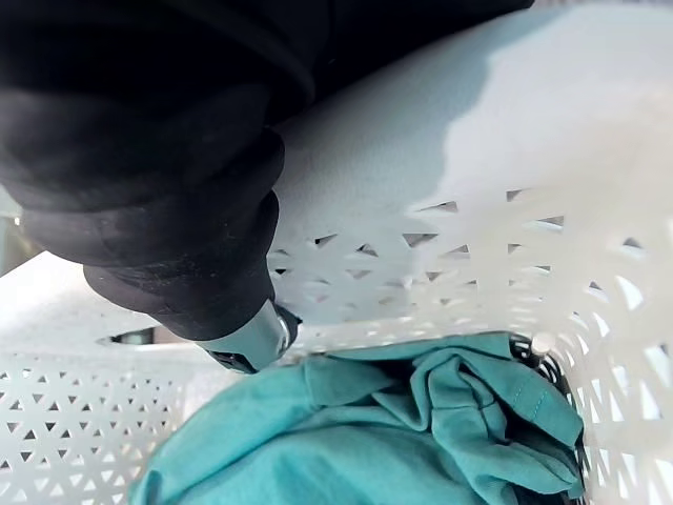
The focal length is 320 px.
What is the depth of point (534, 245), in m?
0.091
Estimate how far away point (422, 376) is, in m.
0.162
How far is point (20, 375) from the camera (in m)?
0.184
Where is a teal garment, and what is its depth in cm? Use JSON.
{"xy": [368, 431], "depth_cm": 16.5}
